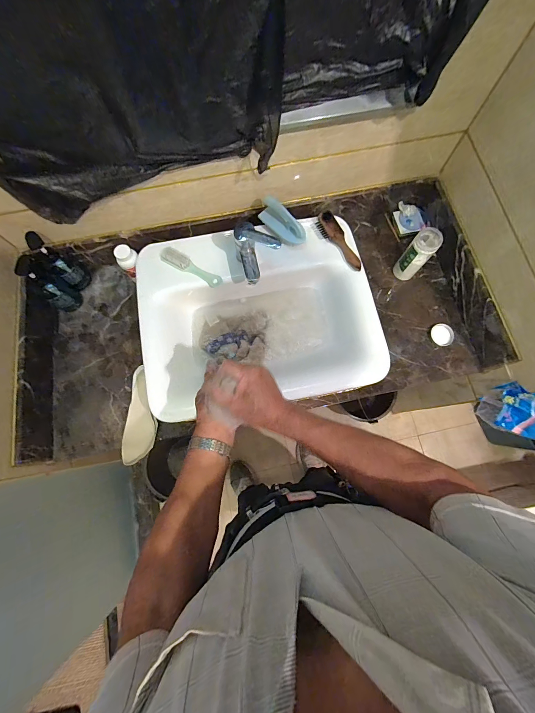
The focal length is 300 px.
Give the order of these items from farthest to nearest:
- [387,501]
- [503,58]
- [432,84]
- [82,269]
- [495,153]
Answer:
1. [82,269]
2. [495,153]
3. [503,58]
4. [432,84]
5. [387,501]

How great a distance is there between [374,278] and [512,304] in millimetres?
307

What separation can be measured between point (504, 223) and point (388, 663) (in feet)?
2.545

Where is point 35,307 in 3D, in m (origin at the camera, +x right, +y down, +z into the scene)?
(-0.576, -0.122, 0.750)

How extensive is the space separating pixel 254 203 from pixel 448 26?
0.447 metres

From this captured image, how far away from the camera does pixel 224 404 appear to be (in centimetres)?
45.8

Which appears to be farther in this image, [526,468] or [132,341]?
[526,468]

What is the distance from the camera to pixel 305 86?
509mm

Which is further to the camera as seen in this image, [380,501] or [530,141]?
[530,141]

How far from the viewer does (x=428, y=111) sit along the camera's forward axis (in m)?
0.614

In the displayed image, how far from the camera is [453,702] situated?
0.482 ft

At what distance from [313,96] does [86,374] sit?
773 mm

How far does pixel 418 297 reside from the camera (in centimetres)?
80.5

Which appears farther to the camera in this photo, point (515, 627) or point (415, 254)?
point (415, 254)

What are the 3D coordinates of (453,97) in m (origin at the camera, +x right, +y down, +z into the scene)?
(0.366, -0.508, 0.592)

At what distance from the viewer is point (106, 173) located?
0.571m

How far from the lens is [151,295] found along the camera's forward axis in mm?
703

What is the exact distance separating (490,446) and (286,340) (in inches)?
44.67

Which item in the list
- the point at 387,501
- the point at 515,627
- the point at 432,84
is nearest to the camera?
the point at 515,627

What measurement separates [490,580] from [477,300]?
683 mm

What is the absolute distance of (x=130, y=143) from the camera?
522 mm

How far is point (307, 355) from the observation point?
73.4 cm

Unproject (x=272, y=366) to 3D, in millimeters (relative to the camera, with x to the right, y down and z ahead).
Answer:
(13, 24, 727)
